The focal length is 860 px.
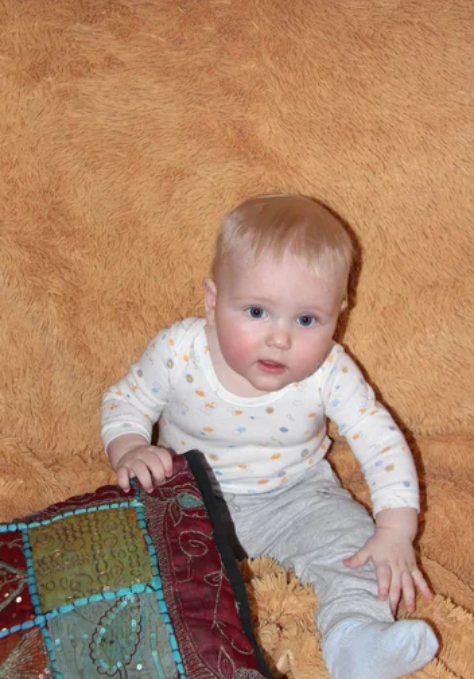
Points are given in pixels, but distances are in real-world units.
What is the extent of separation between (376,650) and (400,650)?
3 cm

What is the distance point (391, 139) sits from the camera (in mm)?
1089

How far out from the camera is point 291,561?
1.12 meters

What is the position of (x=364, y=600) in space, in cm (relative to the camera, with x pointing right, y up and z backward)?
(15, -30, -100)

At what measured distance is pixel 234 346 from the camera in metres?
1.04

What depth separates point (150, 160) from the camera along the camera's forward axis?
111cm

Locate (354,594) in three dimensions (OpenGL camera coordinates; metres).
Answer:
(0.14, -0.30, -1.01)

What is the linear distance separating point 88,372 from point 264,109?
0.42m

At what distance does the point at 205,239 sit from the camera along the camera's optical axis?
1.14 meters

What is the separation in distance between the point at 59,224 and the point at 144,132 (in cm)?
16

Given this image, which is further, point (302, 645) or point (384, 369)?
point (384, 369)

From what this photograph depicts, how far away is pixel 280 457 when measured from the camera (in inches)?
46.1

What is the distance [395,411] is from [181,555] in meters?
0.43

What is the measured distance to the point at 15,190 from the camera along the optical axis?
3.61ft

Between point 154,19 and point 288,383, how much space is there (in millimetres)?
481

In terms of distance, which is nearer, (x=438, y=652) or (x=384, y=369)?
(x=438, y=652)

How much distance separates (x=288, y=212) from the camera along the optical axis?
102cm

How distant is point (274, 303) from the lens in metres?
1.01

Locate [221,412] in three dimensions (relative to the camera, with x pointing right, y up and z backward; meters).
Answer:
(-0.02, -0.10, -1.14)

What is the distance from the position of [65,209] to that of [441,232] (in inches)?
19.2
